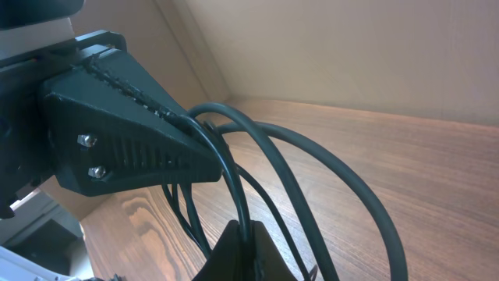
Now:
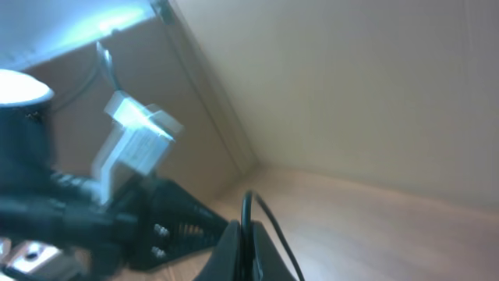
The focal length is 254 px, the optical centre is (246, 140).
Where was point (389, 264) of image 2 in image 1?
[360, 171]
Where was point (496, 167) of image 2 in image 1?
[460, 77]
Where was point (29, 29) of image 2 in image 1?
out of view
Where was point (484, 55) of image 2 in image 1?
out of view
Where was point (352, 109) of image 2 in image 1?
[332, 27]
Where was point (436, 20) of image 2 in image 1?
out of view
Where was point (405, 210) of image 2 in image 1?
[375, 126]
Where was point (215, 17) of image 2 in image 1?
out of view
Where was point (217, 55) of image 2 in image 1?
out of view
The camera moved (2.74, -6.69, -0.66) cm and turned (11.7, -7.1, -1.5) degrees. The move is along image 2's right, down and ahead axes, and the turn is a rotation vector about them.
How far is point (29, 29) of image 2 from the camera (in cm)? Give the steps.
Same point in image 1: out of view, so can't triangulate
Depth ~ 183.3 cm
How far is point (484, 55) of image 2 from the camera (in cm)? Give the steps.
Same point in image 1: out of view, so can't triangulate
Depth ~ 39.8 cm
